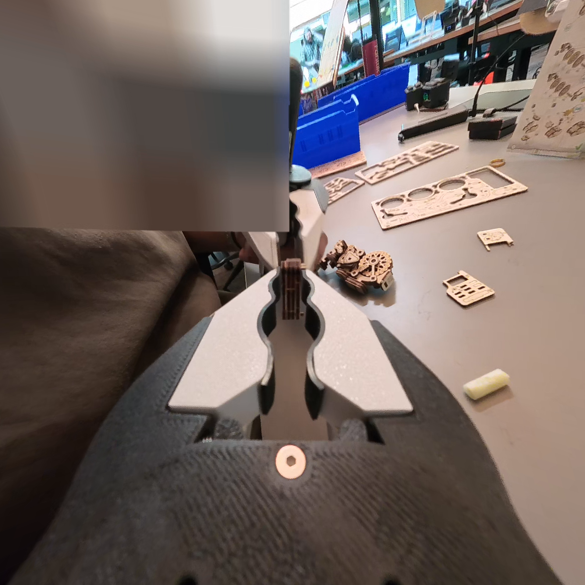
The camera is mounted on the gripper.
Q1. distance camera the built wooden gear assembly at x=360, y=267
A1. about 26.1 cm

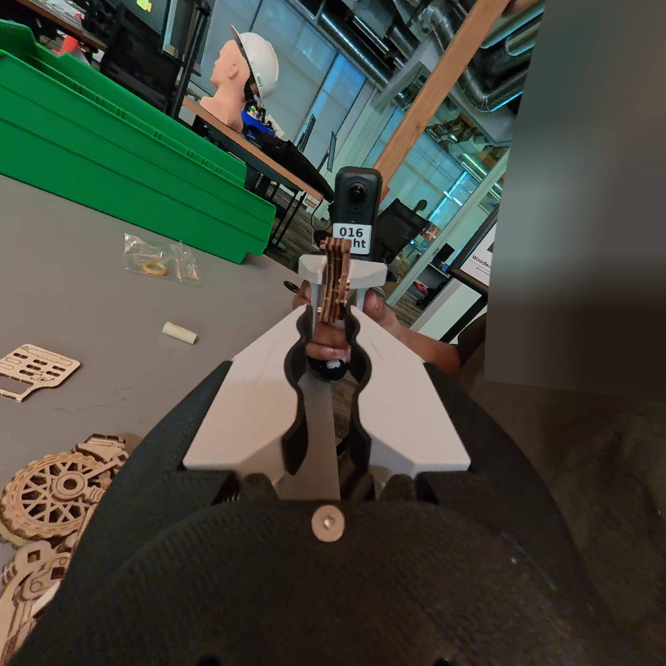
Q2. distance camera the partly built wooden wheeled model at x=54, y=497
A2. about 10.5 cm

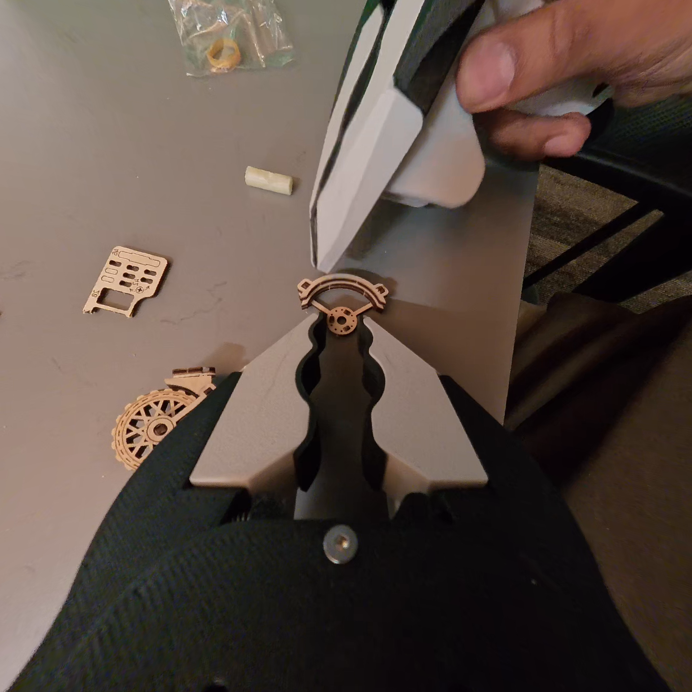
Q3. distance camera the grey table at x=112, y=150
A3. about 16.6 cm

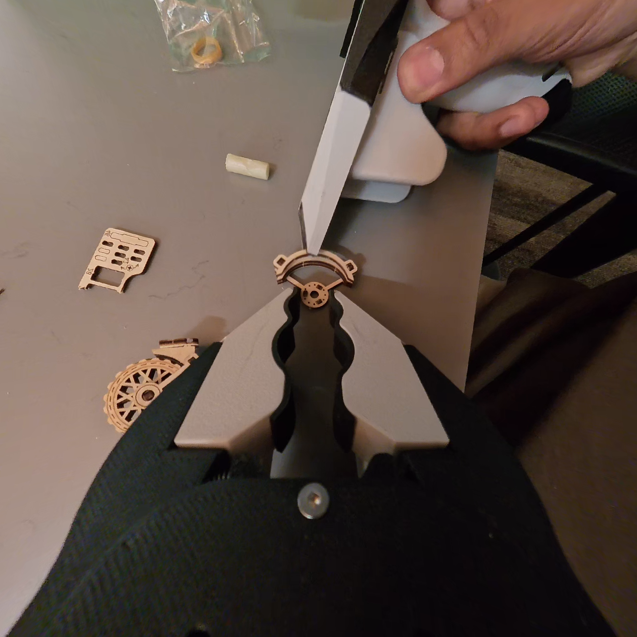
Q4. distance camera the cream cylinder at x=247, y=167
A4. about 16.2 cm

